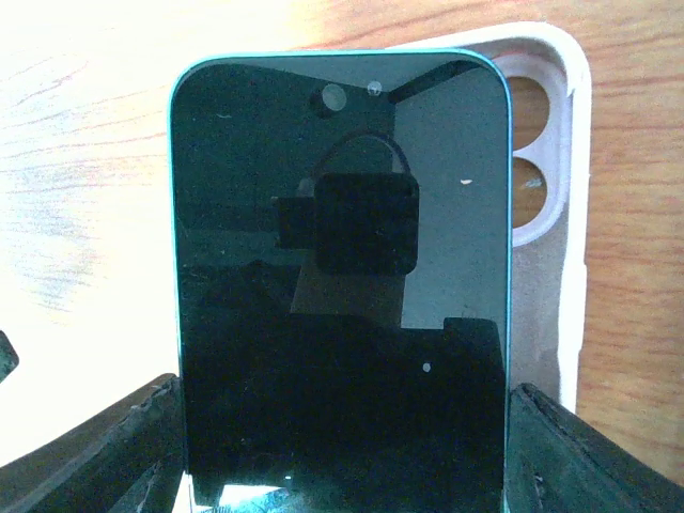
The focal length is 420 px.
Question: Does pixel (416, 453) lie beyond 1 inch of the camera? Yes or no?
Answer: yes

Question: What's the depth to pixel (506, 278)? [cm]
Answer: approximately 8.6 centimeters

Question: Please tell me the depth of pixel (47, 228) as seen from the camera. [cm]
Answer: approximately 21.1 centimeters

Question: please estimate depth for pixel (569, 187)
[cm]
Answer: approximately 9.0 centimeters

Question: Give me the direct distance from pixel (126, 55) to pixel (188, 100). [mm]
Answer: approximately 106 millimeters

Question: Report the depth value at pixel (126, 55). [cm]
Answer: approximately 16.4 centimeters

